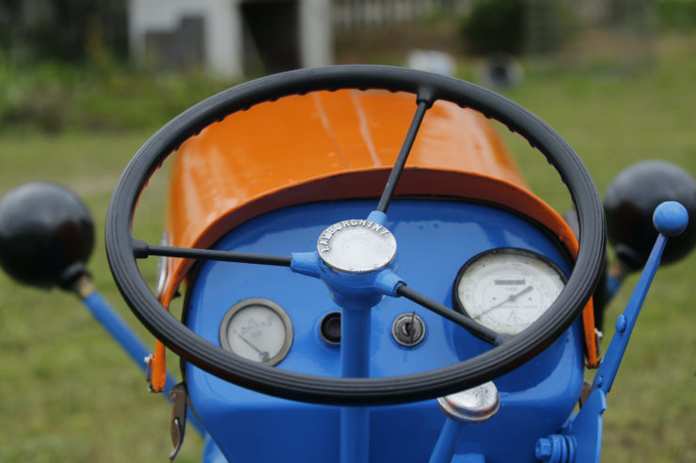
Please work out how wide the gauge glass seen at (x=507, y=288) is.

4.2 inches

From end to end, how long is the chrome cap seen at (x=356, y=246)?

2.5 inches

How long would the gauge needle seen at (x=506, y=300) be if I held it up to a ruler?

2.5 inches

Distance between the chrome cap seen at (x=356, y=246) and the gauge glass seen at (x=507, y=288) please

9.5 inches

